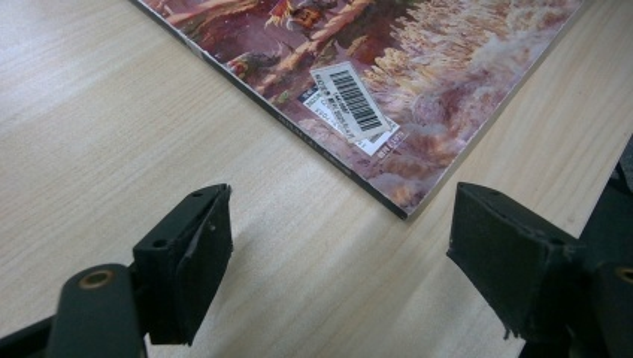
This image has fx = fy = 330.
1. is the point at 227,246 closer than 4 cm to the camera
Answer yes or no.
no
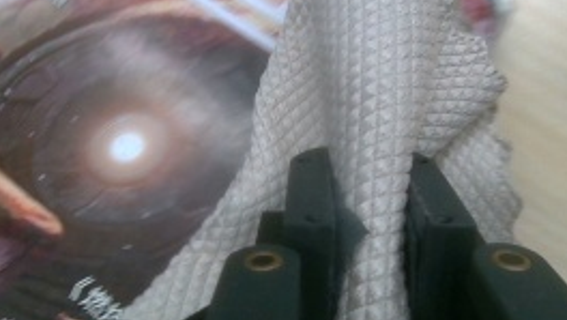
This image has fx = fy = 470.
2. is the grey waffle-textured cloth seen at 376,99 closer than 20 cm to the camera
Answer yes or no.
yes
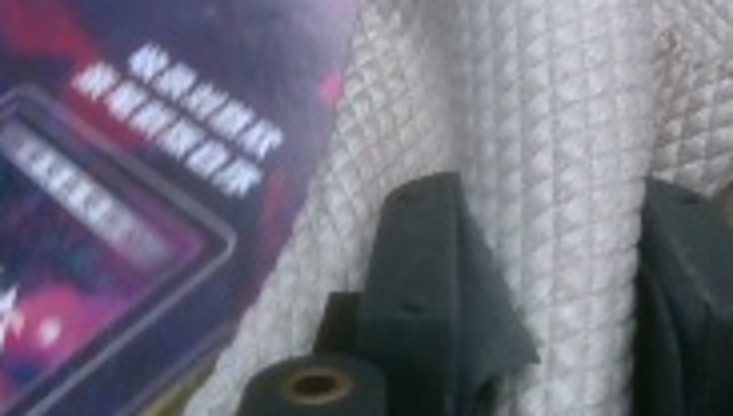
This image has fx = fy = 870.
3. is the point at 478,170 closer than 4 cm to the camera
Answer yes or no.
no
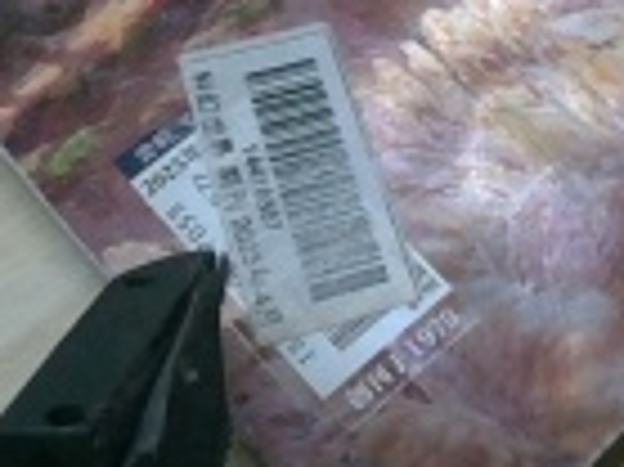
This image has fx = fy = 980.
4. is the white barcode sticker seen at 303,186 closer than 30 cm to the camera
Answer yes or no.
yes
